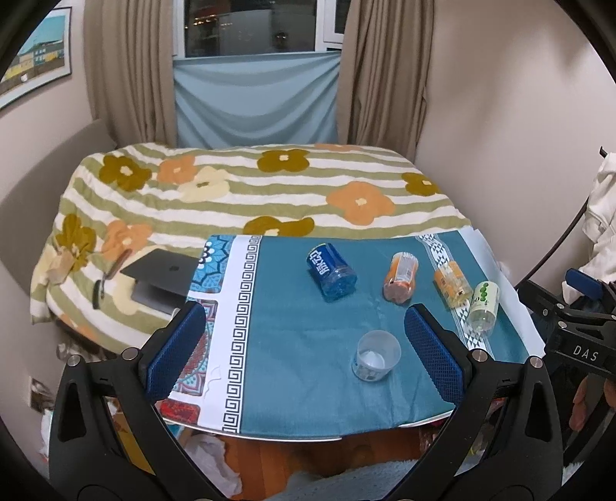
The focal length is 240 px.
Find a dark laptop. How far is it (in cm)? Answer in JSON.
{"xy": [162, 276], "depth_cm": 56.5}
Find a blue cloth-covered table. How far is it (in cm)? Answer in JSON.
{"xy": [308, 401], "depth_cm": 28.6}
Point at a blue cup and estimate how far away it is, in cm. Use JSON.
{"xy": [331, 272], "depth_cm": 39.6}
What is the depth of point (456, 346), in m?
0.070
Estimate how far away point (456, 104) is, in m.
0.954
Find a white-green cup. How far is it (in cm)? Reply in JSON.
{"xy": [483, 306], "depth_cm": 33.8}
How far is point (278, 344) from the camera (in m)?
0.355
